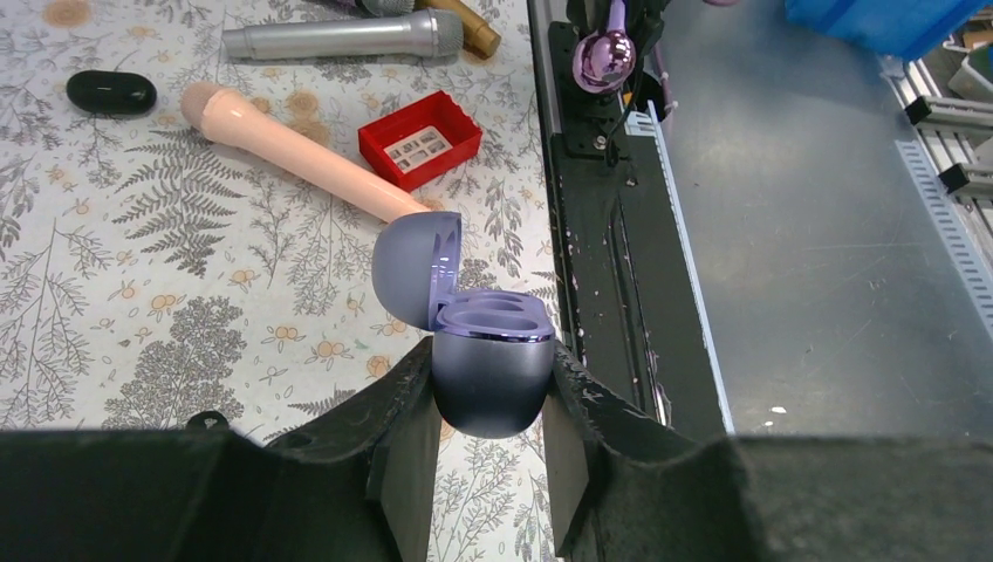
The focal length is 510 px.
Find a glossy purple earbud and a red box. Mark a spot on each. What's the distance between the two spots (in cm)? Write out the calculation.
Glossy purple earbud: pixel (604, 59), depth ≈ 14.4 cm
Red box: pixel (425, 137), depth ≈ 50.2 cm
Gap in the image plane ≈ 13.3 cm
Depth gap = 50.2 - 14.4 = 35.8 cm
Distance = √(gap in the image plane² + depth gap²) = √(13.3² + 35.8²) = 38.2 cm
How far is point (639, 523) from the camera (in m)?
0.053
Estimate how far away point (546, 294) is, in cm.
45.5
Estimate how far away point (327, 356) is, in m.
0.395
